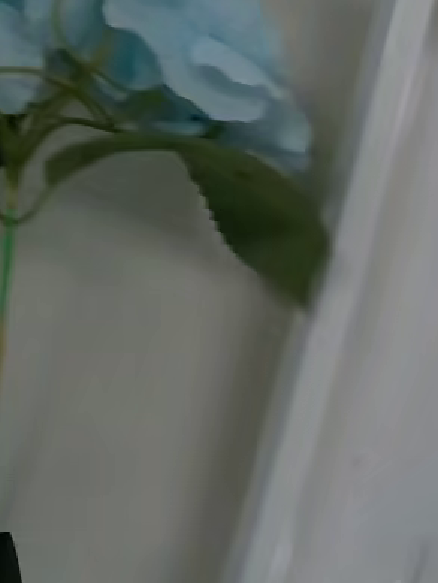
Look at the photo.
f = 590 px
Query: What's the depth to the blue flower located at 99,3? Reply in plain English.
Result: The blue flower located at 99,3 sits about 17.4 centimetres away.
Query: From the camera's point of view, which is nearer: pixel 62,310 or pixel 307,272? Reply in plain English.
Result: Pixel 307,272 is closer to the camera.
Query: Not the pixel distance, the real one: how far is pixel 396,364 from the blue flower located at 99,3? Reply in plain English.
Result: ~17.0 centimetres
Query: How far is pixel 154,389 from pixel 326,500? Reply in plain English.
Result: It's about 8.4 centimetres.
Query: What's the z-distance of pixel 326,500 from the camera? Reply in plain English.
Result: The depth is 24.4 centimetres.
Query: How far is pixel 82,283 from me, looking through this camera? Reply in plain English.
Result: About 24.8 centimetres from the camera.
Query: Using depth, how far is pixel 62,310 from pixel 307,272? Reply in plain English.
Result: Somewhere around 11.3 centimetres.
Query: Compute the norm of the vector from pixel 82,283 to pixel 392,332. Reply in plain English.
Result: Best guess: 12.8 centimetres.
